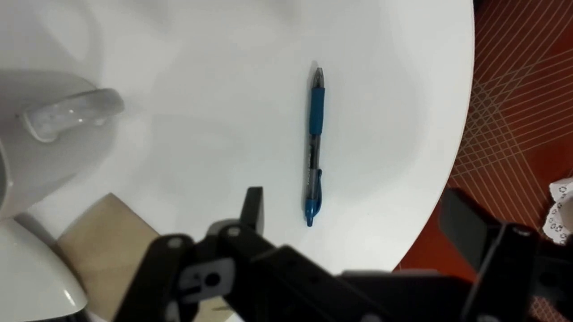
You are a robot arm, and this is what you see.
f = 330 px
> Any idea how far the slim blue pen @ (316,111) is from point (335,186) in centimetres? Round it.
about 8 cm
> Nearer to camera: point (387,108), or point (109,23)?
point (109,23)
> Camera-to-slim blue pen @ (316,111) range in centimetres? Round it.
about 27 cm
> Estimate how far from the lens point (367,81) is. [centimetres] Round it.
about 28 cm
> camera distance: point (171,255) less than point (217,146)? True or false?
true
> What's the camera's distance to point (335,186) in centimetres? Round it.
about 31 cm
